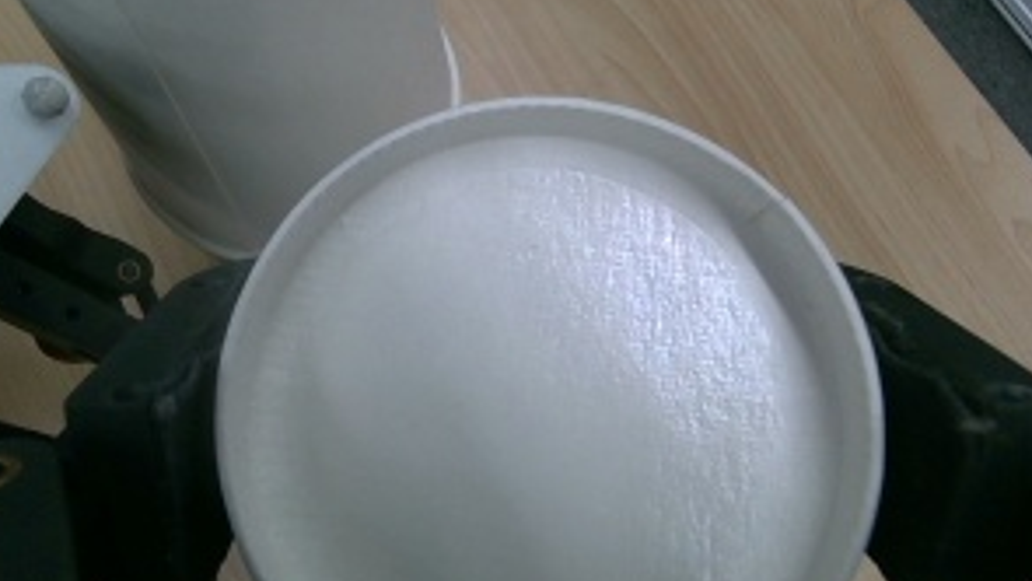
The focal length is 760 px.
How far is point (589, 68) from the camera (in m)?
0.35
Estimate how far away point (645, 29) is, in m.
0.36
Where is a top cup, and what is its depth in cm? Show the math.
Position in the image: (547, 407)
Opposite edges: (222, 391), (879, 391)
Apparent span = 879 - 222 = 657 px
Actual span ≈ 6.5 cm
Depth = focal length · actual span / apparent span = 760 · 6.5 / 657 = 7.5 cm
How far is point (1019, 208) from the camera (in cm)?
33.5
